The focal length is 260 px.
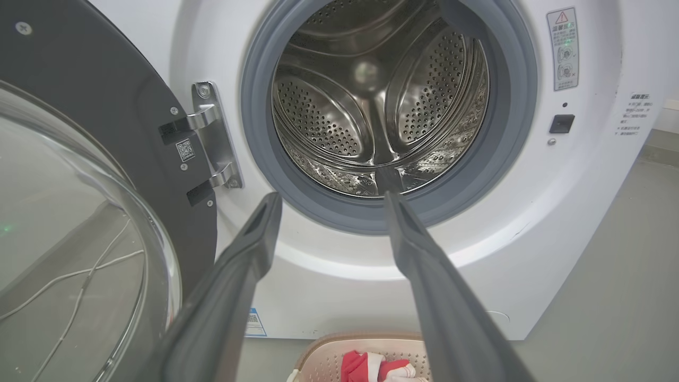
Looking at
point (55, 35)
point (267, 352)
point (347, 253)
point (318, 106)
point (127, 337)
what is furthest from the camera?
point (318, 106)

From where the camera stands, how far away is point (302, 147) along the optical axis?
760mm

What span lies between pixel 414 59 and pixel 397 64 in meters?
0.042

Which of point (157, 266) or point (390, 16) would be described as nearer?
point (157, 266)

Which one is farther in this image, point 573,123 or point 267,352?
point 267,352

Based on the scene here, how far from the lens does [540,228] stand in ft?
1.174

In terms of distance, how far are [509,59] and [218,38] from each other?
1.008 feet

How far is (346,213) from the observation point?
40.6cm

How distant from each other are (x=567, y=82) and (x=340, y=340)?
1.575ft

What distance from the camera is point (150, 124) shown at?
23.9cm

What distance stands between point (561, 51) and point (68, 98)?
1.447ft

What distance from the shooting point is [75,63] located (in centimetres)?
18.2

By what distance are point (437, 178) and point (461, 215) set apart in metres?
0.076

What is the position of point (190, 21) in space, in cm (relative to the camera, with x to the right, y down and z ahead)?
(-15.0, -16.7, 26.0)

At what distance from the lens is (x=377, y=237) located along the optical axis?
0.414 m

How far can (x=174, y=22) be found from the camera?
25.2cm

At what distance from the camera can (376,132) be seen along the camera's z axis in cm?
72.3

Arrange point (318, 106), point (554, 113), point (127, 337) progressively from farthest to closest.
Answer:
point (318, 106)
point (554, 113)
point (127, 337)

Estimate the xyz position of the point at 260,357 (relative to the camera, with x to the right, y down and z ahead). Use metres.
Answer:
(-0.164, 0.367, 0.549)

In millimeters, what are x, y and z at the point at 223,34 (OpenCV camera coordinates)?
(-120, -159, 272)

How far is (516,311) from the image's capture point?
0.467 m

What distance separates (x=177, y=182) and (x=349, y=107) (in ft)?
1.638
